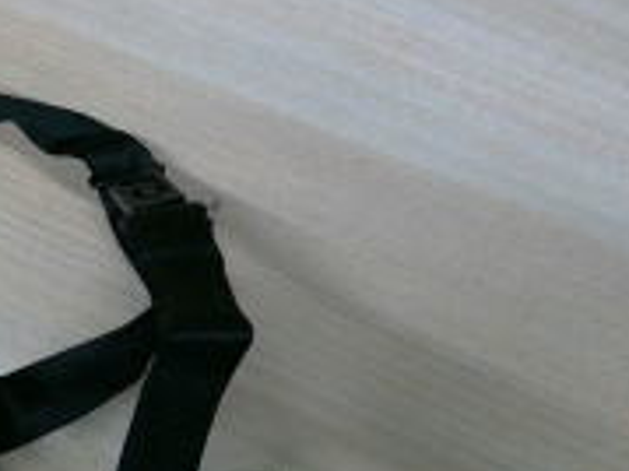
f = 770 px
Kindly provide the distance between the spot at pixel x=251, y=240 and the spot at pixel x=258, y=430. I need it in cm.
about 3.9 centimetres
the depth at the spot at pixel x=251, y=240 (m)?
about 0.161 metres
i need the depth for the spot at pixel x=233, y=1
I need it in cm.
about 17.2 centimetres
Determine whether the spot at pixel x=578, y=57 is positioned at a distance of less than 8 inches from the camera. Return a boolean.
true
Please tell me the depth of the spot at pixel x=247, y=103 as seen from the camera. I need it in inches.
about 6.6 inches
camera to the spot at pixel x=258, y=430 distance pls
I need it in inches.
about 6.0 inches
